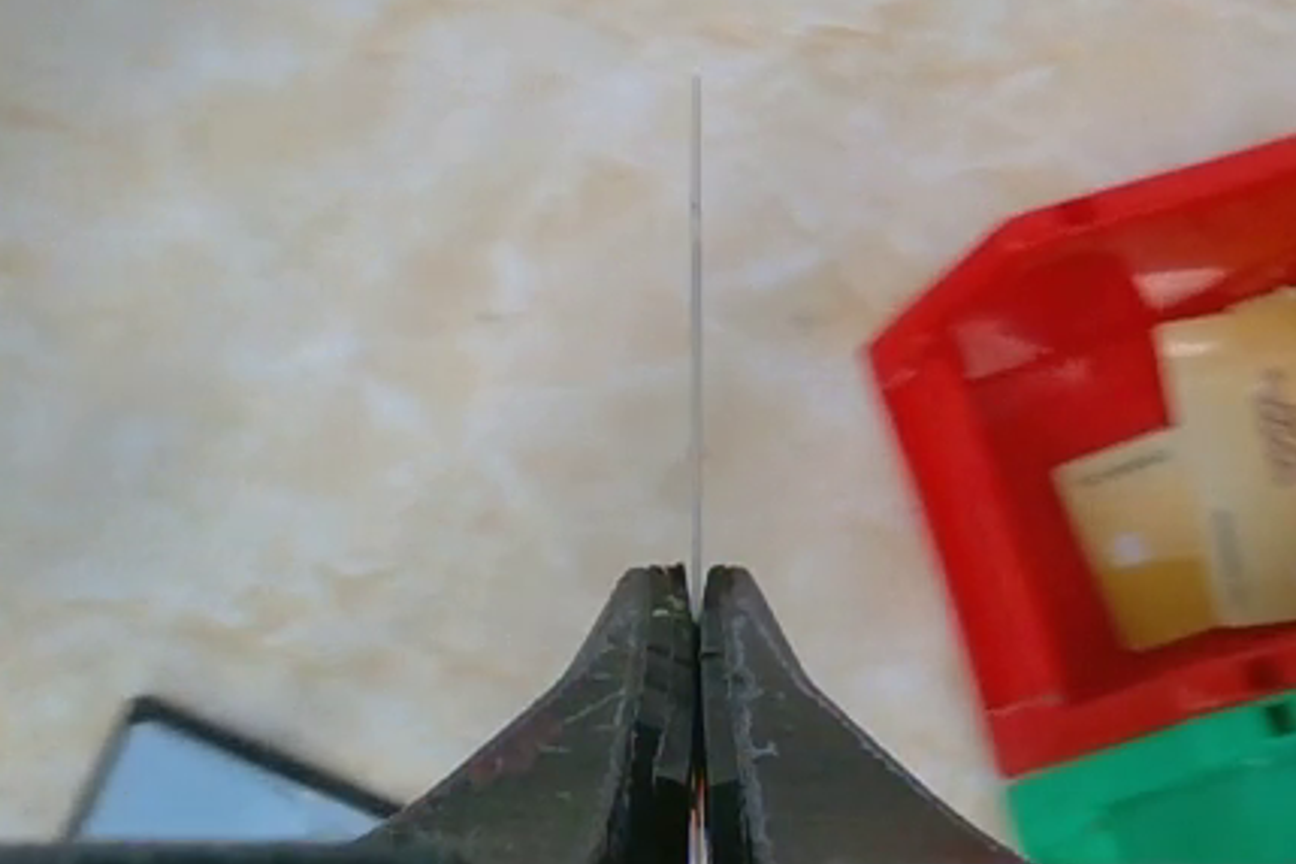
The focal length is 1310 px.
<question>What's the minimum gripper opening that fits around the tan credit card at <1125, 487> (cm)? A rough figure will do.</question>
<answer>3 cm</answer>
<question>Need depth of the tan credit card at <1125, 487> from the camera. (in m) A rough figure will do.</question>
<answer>0.35 m</answer>
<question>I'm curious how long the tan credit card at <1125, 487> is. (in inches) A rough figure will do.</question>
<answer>2 in</answer>
